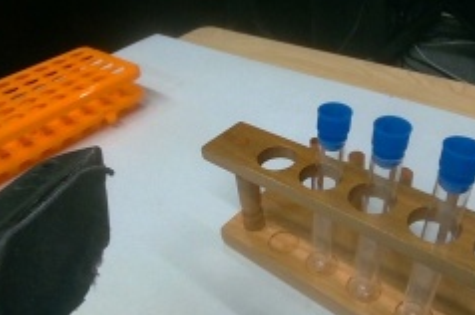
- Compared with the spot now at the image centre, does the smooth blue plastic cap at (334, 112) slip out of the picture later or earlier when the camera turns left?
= earlier
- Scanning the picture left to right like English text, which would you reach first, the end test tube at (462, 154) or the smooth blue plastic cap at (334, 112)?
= the smooth blue plastic cap
